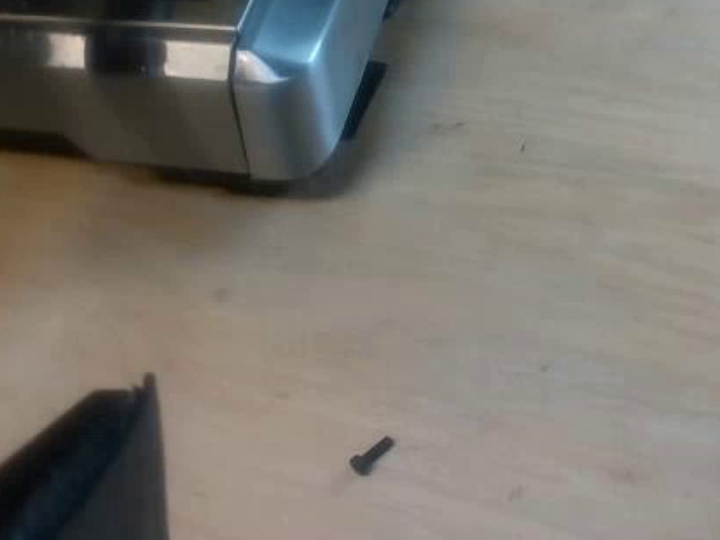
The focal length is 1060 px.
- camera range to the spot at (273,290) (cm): 34.6
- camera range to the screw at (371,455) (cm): 30.7
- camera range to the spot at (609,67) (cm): 36.7
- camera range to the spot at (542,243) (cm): 33.3
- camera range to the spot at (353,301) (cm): 33.7
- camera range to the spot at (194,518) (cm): 30.9
